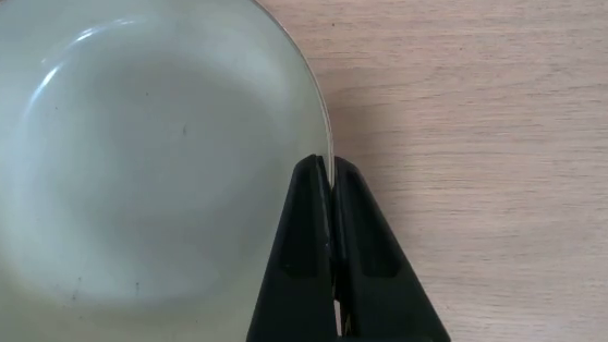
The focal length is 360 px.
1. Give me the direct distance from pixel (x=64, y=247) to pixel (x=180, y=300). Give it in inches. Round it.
approximately 2 in
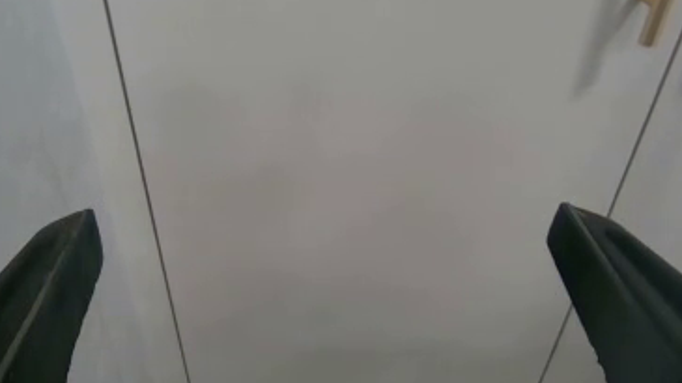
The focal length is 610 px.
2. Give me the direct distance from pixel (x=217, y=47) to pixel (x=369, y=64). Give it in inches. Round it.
approximately 4 in
